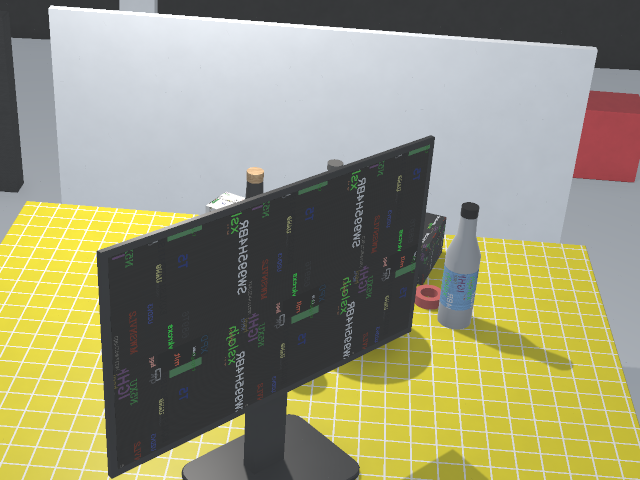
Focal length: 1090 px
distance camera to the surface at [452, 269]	1.9 m
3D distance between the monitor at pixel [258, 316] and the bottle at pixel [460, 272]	0.6 m
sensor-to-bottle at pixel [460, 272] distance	1.9 m
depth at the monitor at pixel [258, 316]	1.4 m
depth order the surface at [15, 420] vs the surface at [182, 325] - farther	the surface at [15, 420]
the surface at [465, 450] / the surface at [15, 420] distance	0.7 m
